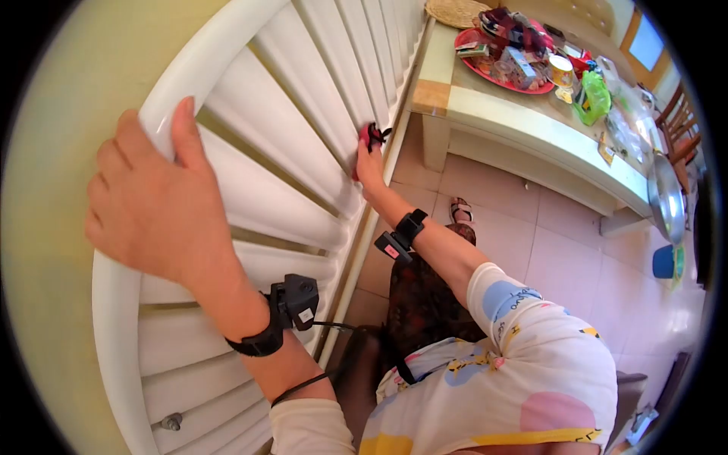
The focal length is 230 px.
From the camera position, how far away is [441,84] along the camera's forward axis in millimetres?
530

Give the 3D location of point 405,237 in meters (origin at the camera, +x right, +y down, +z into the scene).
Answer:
(0.082, 0.012, 0.382)

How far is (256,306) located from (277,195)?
0.489ft

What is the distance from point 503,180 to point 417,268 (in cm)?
71.7

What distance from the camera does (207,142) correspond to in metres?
0.154

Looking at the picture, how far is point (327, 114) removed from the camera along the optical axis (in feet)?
1.030

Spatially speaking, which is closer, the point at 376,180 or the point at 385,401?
the point at 385,401

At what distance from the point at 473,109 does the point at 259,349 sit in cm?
65.5

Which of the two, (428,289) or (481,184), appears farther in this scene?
(481,184)

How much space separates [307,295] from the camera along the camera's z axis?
19.3cm

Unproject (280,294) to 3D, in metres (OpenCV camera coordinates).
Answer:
(-0.071, 0.061, 0.204)

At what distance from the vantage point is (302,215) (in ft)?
1.114

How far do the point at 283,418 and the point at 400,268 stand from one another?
428mm

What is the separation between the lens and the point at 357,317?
930mm

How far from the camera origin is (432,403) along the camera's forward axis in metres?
0.199

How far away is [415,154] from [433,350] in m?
0.845

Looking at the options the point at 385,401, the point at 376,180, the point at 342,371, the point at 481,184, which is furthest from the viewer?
the point at 481,184

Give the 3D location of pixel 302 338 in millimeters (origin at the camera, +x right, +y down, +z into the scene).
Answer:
(-132, 265, 520)

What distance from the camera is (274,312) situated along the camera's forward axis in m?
0.189

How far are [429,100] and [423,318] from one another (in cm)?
55.2

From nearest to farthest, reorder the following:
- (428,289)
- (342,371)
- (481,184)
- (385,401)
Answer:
(385,401), (428,289), (342,371), (481,184)

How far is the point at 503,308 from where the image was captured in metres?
0.220
